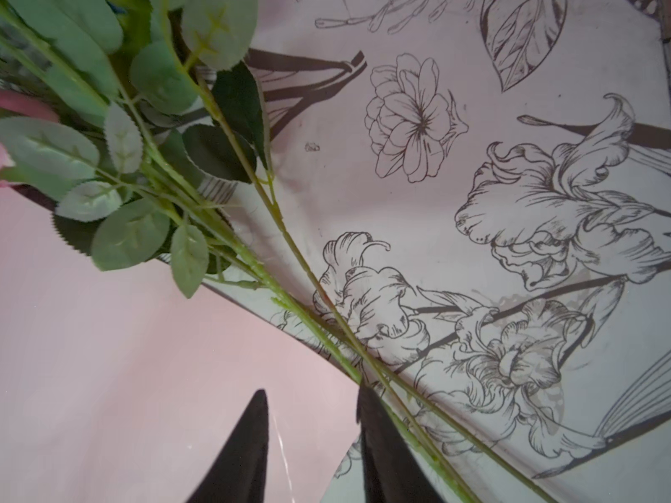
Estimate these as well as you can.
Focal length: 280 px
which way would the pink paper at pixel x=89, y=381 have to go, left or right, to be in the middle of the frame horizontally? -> right
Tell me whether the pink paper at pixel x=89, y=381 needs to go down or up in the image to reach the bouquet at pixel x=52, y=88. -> up
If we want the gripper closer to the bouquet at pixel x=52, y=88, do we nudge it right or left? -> left
